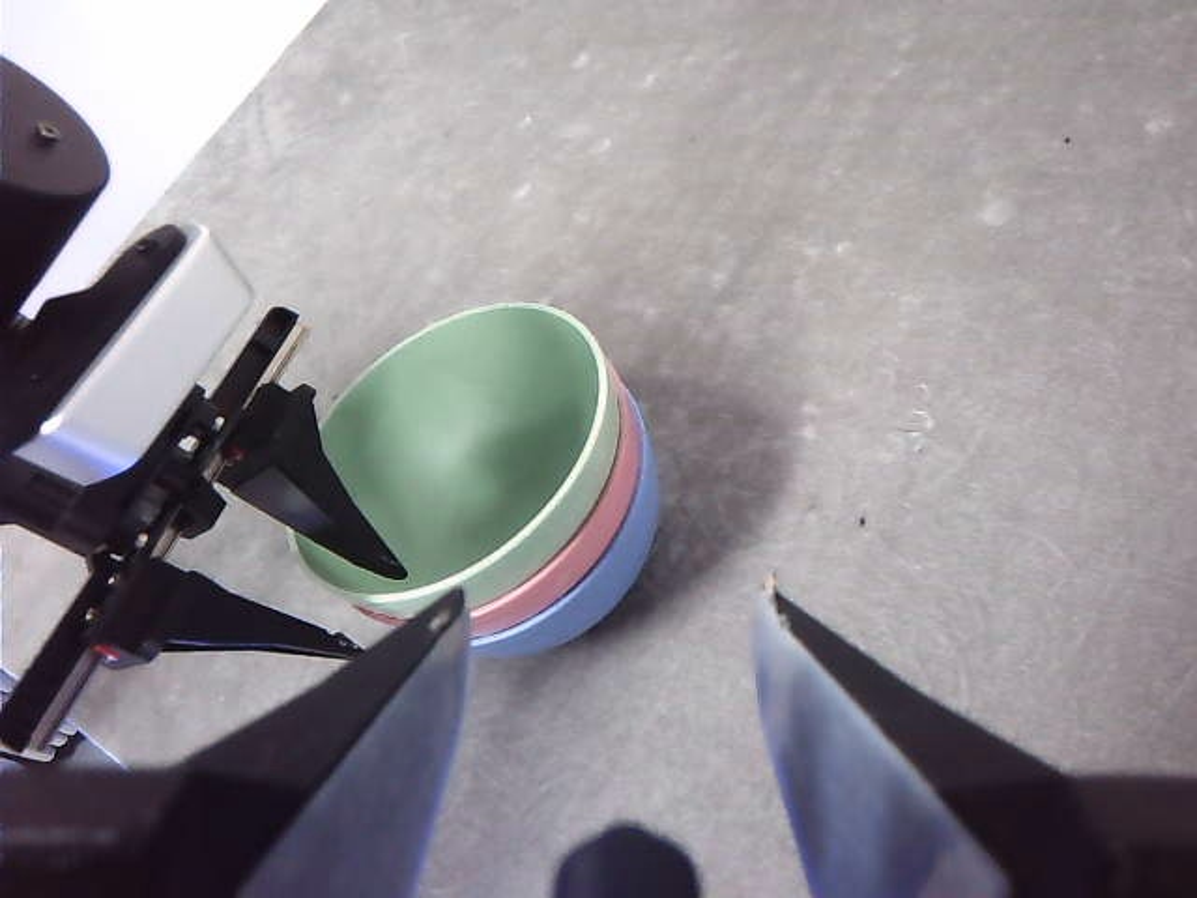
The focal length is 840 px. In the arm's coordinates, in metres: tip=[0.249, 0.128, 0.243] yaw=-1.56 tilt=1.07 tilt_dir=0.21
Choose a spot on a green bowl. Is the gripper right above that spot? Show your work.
Green bowl: pixel (472, 440)
Going straight down, the gripper lands at: (826, 894)
Offset right in the image ≈ -0.138 m
Offset up in the image ≈ 0.202 m
Image right, in the arm's axes = (cos(yaw), sin(yaw)) = (cos(-1.56), sin(-1.56)) = (0.011, -1.000)
Image up, in the arm's axes = (-sin(yaw), cos(yaw)) = (1.000, 0.011)
Move = offset right × image right + offset up × image up = -0.138 × (0.011, -1.000) + 0.202 × (1.000, 0.011) = (0.200, 0.140) m
Goal = tip + move = (0.249, 0.128) + (0.200, 0.140) = (0.449, 0.268) m
Distance to move = √(0.200² + 0.140²) = 0.244 m
Lined up (within 0.02 m)? 0.244 ≥ 0.02, so no
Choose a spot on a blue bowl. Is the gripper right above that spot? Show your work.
Blue bowl: pixel (588, 603)
Going straight down, the gripper lands at: (826, 894)
Offset right in the image ≈ -0.072 m
Offset up in the image ≈ 0.100 m
Image right, in the arm's axes = (cos(yaw), sin(yaw)) = (cos(-1.56), sin(-1.56)) = (0.011, -1.000)
Image up, in the arm's axes = (-sin(yaw), cos(yaw)) = (1.000, 0.011)
Move = offset right × image right + offset up × image up = -0.072 × (0.011, -1.000) + 0.100 × (1.000, 0.011) = (0.099, 0.073) m
Goal = tip + move = (0.249, 0.128) + (0.099, 0.073) = (0.348, 0.201) m
Distance to move = √(0.099² + 0.073²) = 0.123 m
Lined up (within 0.02 m)? 0.123 ≥ 0.02, so no
